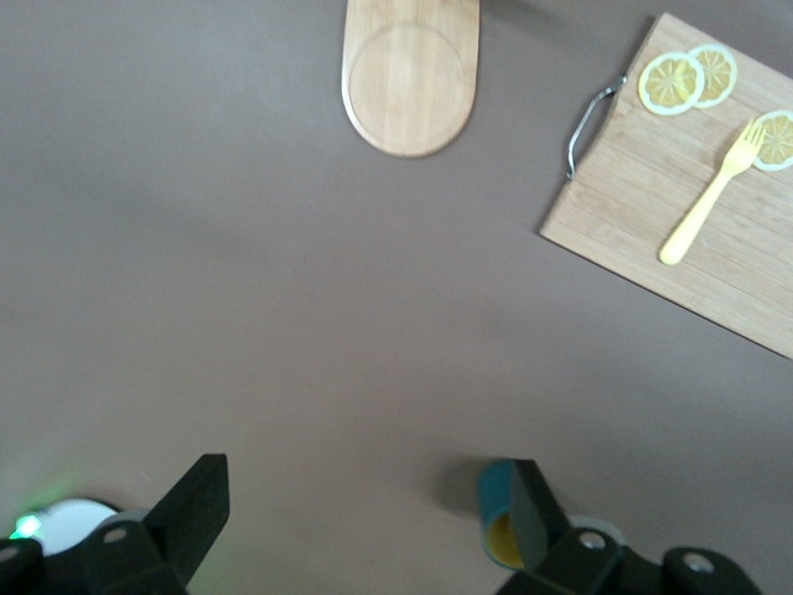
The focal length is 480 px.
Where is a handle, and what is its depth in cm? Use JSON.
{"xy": [687, 229], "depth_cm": 49.5}
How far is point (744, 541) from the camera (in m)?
0.599
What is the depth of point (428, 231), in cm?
53.1
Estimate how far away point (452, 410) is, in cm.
57.8
